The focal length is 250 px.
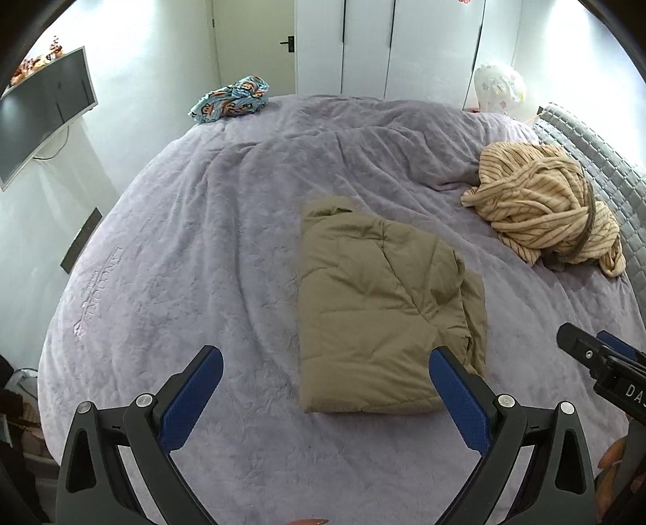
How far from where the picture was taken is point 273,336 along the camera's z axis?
0.399 meters

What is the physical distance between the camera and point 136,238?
0.502 meters

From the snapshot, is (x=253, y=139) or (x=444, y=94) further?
(x=444, y=94)

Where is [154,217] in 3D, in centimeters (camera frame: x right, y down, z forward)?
(-46.4, -15.8, 54.9)

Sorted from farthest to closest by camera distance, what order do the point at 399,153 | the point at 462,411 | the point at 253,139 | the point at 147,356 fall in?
the point at 253,139, the point at 399,153, the point at 147,356, the point at 462,411

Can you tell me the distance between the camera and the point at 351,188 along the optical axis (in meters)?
0.630

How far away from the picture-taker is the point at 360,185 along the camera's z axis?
645 mm

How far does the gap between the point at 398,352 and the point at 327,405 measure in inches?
4.25

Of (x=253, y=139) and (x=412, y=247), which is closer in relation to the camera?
(x=412, y=247)

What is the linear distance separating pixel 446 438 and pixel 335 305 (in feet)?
0.937

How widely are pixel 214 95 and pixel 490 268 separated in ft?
4.060

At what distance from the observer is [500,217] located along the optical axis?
1.757 feet

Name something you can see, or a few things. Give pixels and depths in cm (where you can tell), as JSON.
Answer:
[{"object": "lilac bed cover", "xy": [194, 250], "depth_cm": 48.3}, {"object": "crumpled cream striped garment", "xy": [541, 206]}, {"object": "small patterned blue cloth", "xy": [230, 97], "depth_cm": 86.7}, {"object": "monitor", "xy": [36, 109]}, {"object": "khaki puffer jacket", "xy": [380, 307], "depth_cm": 32.1}]

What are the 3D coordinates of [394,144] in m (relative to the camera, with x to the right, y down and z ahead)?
(0.219, -0.411, 0.685)

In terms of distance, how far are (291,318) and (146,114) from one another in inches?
76.61

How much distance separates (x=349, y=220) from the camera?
1.284ft

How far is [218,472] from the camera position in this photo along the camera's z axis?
0.862 feet

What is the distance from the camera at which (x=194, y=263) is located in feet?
1.522
